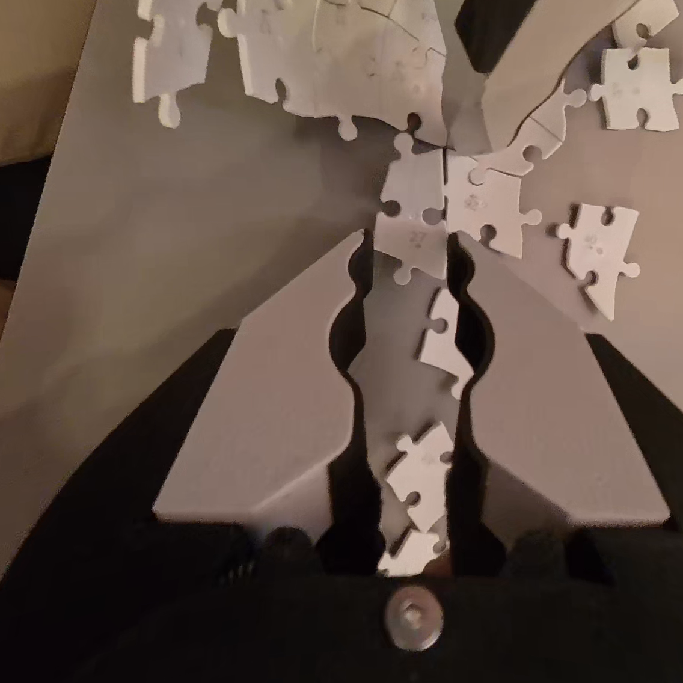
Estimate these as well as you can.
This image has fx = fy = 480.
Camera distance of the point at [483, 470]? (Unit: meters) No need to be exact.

About 0.07 meters.

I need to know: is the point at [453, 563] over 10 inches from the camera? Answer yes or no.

No

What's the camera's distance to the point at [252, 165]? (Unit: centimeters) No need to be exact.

Depth: 15 centimeters.

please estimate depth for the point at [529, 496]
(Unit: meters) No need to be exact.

Close to 0.07 meters.

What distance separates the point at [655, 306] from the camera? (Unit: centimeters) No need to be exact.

The depth is 17 centimeters.

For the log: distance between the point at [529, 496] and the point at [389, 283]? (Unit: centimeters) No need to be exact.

Straight line: 11 centimeters.

